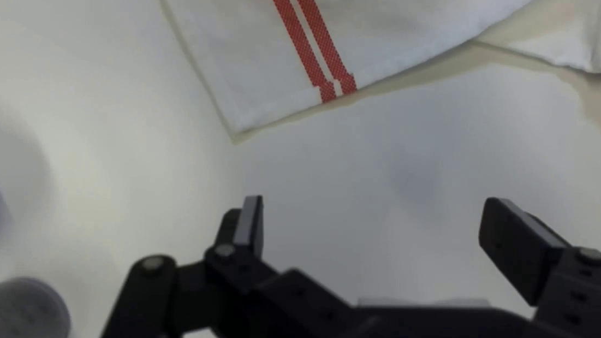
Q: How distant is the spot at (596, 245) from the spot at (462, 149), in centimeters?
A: 11 cm
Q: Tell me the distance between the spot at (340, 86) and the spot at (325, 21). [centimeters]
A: 4 cm
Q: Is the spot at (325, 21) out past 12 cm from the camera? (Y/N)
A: Y
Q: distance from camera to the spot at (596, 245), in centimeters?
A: 28 cm
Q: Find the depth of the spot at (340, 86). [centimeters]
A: 27 cm
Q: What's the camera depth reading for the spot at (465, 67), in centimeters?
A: 27 cm
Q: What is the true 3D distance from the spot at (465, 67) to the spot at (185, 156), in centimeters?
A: 20 cm
